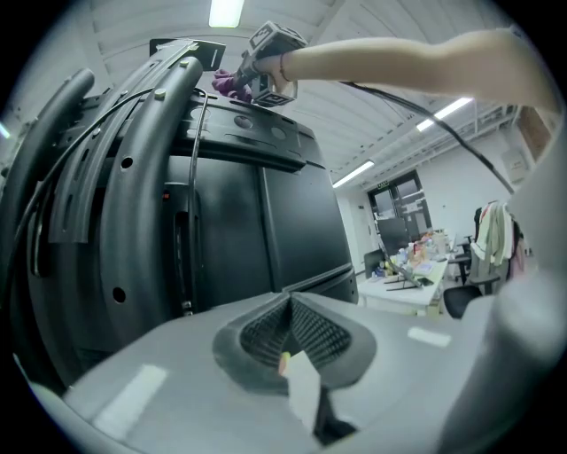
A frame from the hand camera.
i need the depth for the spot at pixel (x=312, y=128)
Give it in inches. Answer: approximately 69.8 in
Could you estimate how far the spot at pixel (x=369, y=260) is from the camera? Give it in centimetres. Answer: approximately 109.2 cm
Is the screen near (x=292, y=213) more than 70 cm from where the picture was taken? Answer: no
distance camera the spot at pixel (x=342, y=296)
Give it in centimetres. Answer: approximately 28.3 cm
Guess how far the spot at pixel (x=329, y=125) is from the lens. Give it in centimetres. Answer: approximately 173.1 cm
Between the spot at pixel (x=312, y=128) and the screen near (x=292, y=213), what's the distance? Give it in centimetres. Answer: approximately 212.8 cm
